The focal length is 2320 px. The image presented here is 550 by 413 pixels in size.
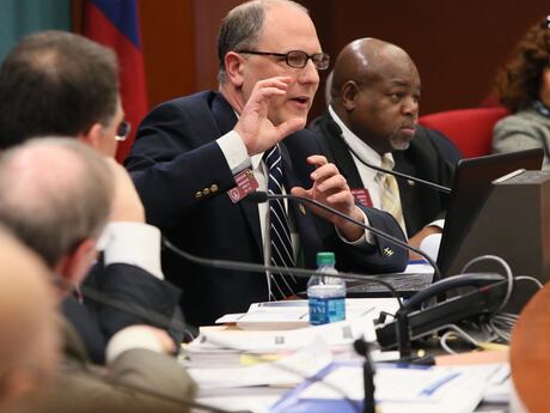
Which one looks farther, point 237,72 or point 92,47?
point 237,72

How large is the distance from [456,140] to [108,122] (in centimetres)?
604

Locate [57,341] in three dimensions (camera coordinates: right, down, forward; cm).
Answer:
(-15, 10, 163)

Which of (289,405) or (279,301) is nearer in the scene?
(289,405)

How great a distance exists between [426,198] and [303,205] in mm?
2204

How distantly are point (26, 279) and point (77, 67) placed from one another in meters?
2.27

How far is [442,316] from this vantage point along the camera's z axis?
4.02m

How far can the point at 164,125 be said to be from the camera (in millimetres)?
6014

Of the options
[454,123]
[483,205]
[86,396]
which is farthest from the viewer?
[454,123]

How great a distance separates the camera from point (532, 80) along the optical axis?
395 inches

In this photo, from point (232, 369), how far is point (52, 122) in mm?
540

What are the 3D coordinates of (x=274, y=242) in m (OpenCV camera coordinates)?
(0.00, 0.09, 5.98)

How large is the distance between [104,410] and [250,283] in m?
4.47

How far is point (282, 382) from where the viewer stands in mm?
3605

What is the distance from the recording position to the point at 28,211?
278 centimetres

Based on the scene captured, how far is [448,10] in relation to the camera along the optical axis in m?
14.5

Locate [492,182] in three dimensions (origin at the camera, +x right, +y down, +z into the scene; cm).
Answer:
(44, -5, 469)

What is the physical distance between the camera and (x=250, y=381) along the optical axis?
11.9ft

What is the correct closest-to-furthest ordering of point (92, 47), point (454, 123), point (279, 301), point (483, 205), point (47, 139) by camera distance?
point (47, 139)
point (92, 47)
point (483, 205)
point (279, 301)
point (454, 123)

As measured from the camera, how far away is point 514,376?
262 centimetres

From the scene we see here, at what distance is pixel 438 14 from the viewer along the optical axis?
1451 cm

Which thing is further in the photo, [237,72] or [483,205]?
[237,72]

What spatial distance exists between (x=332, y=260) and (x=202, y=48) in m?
5.81
